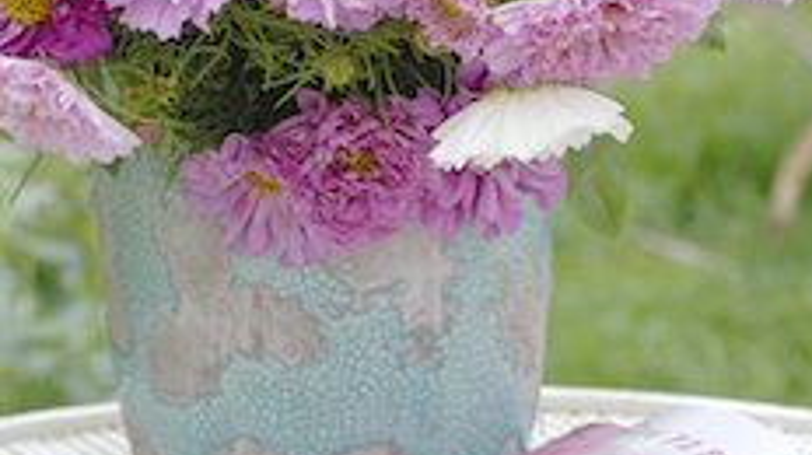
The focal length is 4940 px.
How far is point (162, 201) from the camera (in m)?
1.762
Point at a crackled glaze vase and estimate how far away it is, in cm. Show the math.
Location: (309, 372)
Edge pixels: (117, 376), (540, 369)
Size in pixels = √((540 − 117)² + (376 − 369)²) = 423 px
Real size ≈ 15.3 cm
Distance = focal length × real size / size in pixels = 4940 × 15.3 / 423 = 178.7 cm
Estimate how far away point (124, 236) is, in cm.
178.8
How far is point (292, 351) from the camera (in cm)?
176.2
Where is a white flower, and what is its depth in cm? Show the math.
Location: (526, 127)
Edge pixels: (439, 141), (621, 110)
Size in pixels = √((621 − 439)² + (141 − 110)²) = 185 px
Real size ≈ 6.1 cm
Distance = focal length × real size / size in pixels = 4940 × 6.1 / 185 = 162.9 cm
